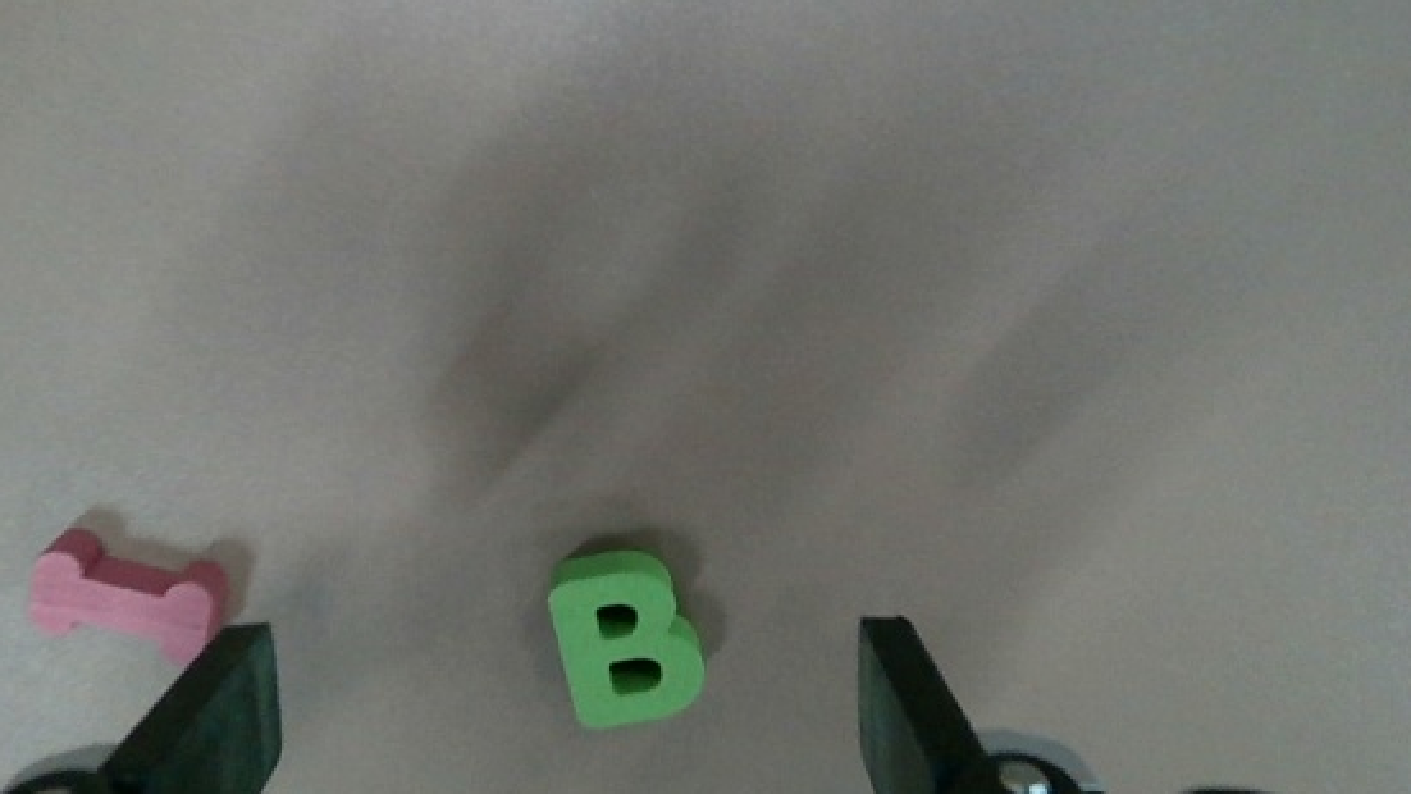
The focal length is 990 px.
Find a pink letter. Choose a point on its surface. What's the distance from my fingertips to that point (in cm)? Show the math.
Where the fingertips would meet: pixel (570, 636), depth ~ 16.4 cm
Pink letter: pixel (134, 590), depth ~ 17.5 cm
Forward = object depth - fingertip depth = 17.5 - 16.4 = 1.1 cm
Right of the fingertips ~ -7.8 cm
Down from the fingertips ~ -0.4 cm
Straight-line distance = sqrt(forward**2 + right**2 + down**2) = sqrt(1.1**2 + (-7.8)**2 + (-0.4)**2) = 7.9 cm
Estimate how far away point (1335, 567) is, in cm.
18.8
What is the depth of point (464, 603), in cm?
18.6
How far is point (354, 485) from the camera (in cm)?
18.0
